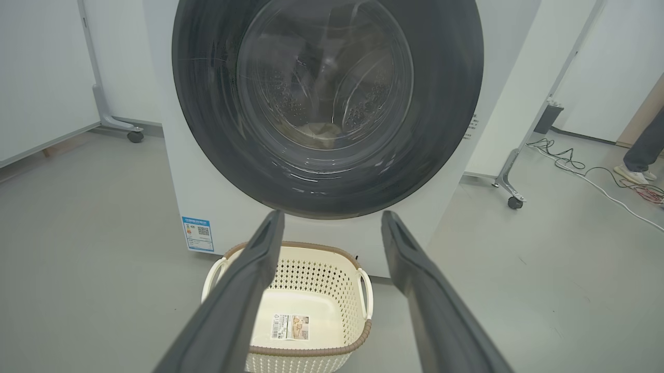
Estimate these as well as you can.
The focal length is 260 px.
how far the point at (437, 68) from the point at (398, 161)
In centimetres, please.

roughly 16.0 centimetres

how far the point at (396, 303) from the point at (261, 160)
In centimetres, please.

roughly 47.0 centimetres

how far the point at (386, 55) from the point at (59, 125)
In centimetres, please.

roughly 116.9 centimetres

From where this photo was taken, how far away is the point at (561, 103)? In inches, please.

roughly 95.6 inches

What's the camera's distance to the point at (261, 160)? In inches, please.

roughly 18.6 inches

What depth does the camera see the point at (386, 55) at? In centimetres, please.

roughly 39.5 centimetres

